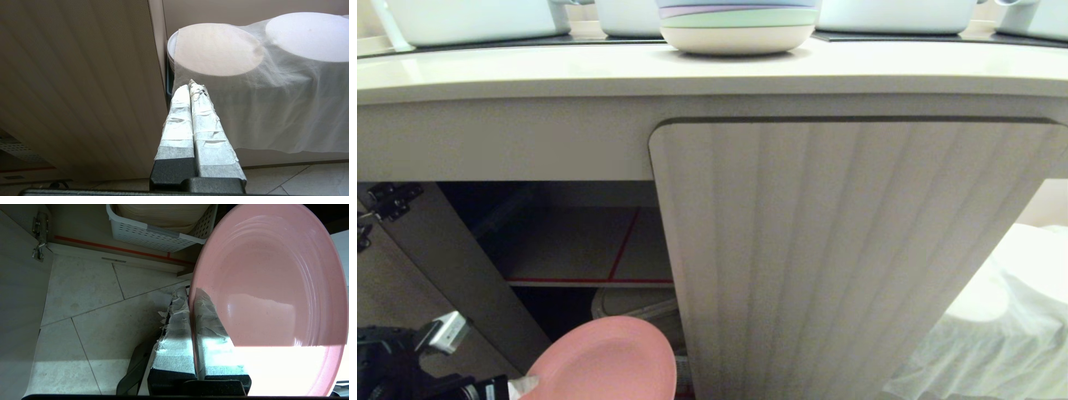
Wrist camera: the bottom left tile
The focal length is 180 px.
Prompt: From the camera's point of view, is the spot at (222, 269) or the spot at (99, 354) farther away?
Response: the spot at (99, 354)

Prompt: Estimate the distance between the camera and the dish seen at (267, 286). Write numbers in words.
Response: seventeen centimetres

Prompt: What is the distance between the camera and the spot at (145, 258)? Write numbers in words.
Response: sixty-one centimetres

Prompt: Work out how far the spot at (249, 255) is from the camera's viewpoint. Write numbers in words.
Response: sixteen centimetres

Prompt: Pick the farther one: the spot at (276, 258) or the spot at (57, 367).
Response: the spot at (57, 367)

